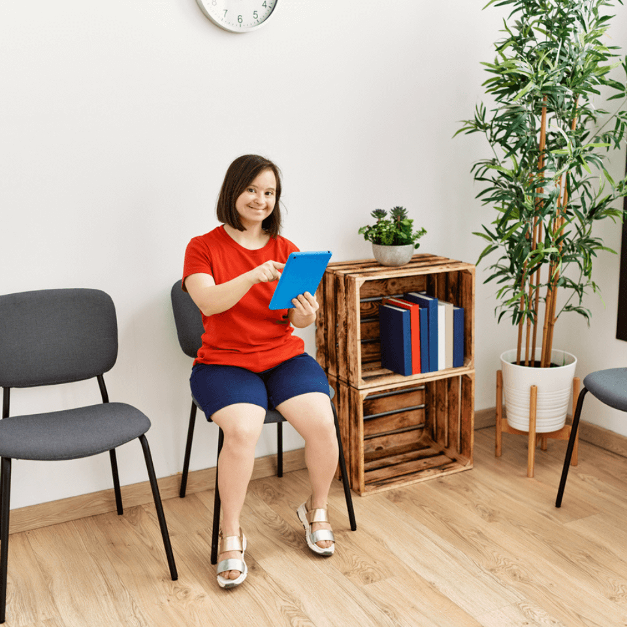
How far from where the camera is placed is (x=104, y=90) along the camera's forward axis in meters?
2.23

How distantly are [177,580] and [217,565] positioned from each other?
140 mm

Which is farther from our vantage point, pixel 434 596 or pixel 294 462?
pixel 294 462

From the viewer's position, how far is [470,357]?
2.67m

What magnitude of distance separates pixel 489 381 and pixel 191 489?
1.45 m

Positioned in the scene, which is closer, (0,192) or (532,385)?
(0,192)

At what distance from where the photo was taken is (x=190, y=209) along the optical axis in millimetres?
2428

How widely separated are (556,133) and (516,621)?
5.40 feet

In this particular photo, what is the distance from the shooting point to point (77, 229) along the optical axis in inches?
89.6

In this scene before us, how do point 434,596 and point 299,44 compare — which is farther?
point 299,44

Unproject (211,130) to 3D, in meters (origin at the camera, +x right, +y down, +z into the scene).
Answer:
(-0.37, -0.65, 2.40)

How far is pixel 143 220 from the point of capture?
2.36 m

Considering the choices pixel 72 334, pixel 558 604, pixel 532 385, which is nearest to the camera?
pixel 558 604

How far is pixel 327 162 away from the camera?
2.61 m

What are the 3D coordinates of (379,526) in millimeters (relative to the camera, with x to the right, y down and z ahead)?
(226, 728, 2297)

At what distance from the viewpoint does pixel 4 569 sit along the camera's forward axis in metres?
1.85

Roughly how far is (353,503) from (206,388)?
2.59ft

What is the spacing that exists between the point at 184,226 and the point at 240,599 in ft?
4.15

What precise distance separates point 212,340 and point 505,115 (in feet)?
4.39

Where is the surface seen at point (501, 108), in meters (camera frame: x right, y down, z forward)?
(0.68, -0.74, 2.44)

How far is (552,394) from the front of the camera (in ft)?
8.83

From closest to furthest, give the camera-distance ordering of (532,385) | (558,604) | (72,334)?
(558,604) < (72,334) < (532,385)

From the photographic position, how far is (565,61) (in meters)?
2.36
